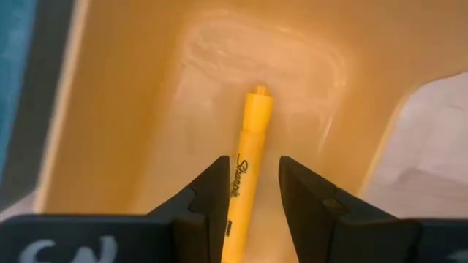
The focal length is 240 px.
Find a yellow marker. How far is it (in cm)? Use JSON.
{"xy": [259, 101], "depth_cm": 14.8}
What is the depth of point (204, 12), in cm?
15.4
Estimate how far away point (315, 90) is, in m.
0.159
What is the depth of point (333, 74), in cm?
15.7
